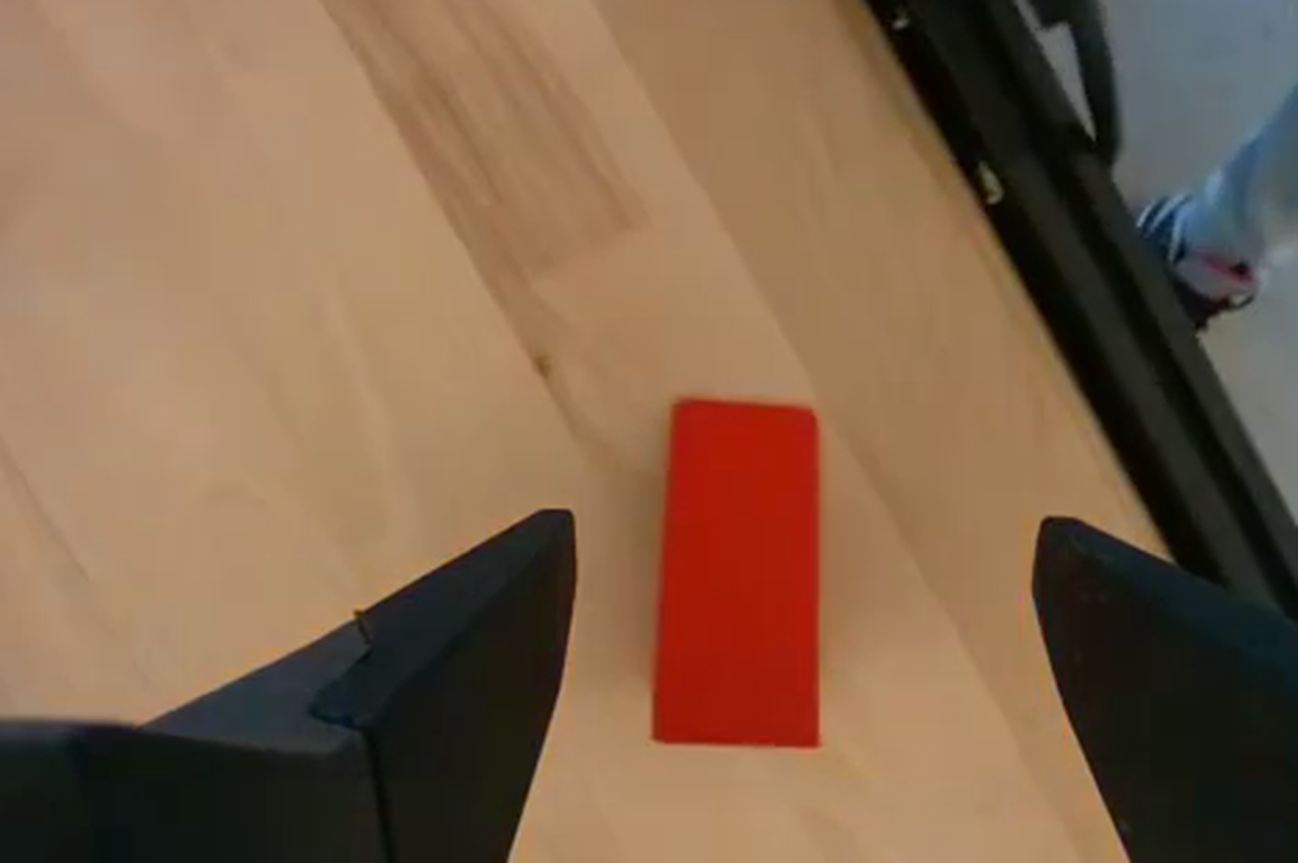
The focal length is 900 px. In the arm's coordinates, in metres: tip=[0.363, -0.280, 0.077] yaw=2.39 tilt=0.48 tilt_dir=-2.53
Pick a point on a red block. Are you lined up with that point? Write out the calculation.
Red block: at (743, 573)
Going straight down, the gripper lands at: (731, 540)
Gap right in the picture ≈ 0.003 m
Gap up in the picture ≈ -0.007 m
Picture right, in the arm's axes = (cos(yaw), sin(yaw)) = (cos(2.39), sin(2.39)) = (-0.731, 0.683)
Picture up, in the arm's axes = (-sin(yaw), cos(yaw)) = (-0.683, -0.731)
Move = gap right × picture right + gap up × picture up = 0.003 × (-0.731, 0.683) + (-0.007) × (-0.683, -0.731) = (0.003, 0.007) m
Goal = tip + move = (0.363, -0.280) + (0.003, 0.007) = (0.366, -0.273) m
Distance to move = √(0.003² + 0.007²) = 0.008 m
Lined up (within 0.02 m)? 0.008 < 0.02, so yes
